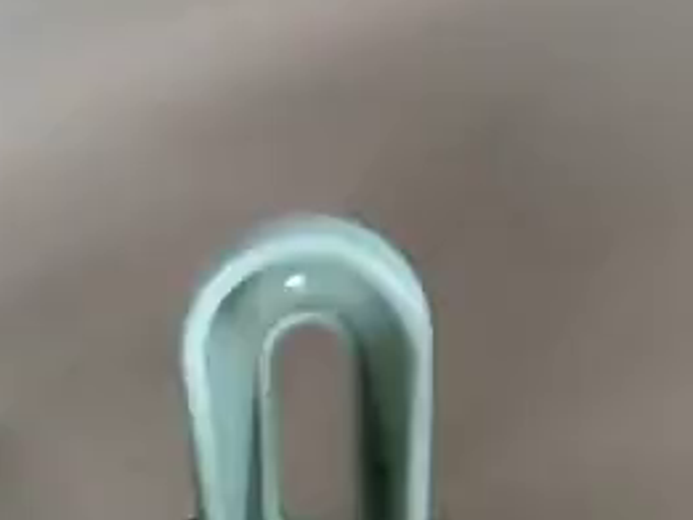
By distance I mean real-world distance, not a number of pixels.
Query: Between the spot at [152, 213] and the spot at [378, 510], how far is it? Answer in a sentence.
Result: The distance of the spot at [378, 510] from the spot at [152, 213] is about 30.6 cm.
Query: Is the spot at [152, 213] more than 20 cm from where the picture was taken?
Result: yep
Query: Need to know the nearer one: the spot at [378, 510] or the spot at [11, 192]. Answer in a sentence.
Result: When the spot at [378, 510] and the spot at [11, 192] are compared by distance to the camera, the closer is the spot at [378, 510].
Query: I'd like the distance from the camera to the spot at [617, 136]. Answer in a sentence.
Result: From the viewpoint of this photo, the spot at [617, 136] is 46.0 cm away.
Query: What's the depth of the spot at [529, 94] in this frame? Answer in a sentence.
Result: The spot at [529, 94] has a depth from the camera of 44.7 cm.
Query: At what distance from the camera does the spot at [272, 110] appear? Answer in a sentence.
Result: The spot at [272, 110] has a depth from the camera of 42.4 cm.
